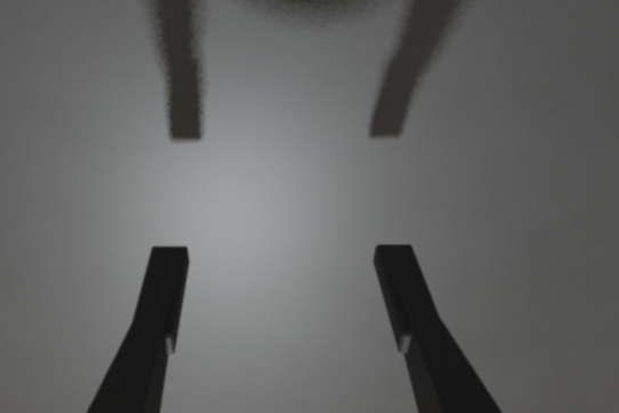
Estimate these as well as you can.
What direction, left or right, puts the gripper in line with the spot at x=573, y=234? Format: JSON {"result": "right"}
How much further along its pointing direction must the tool tip go to reach the level of the spot at x=208, y=150? Give it in m. Format: JSON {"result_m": 0.034}
With a tolerance of 0.01 metres, is the gripper pointed at the spot at x=208, y=150? Format: JSON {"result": false}
What's the approach-axis offset to the spot at x=189, y=394 from the fingertips? Give it in m. Format: JSON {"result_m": 0.027}
what's the side-to-side gap from the fingers to the spot at x=189, y=394
Give it in m. Format: JSON Use signs: + is right. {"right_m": -0.038}
How far forward of the tool tip is the spot at x=573, y=234, along the tool axis? Give it in m. Format: JSON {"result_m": 0.033}
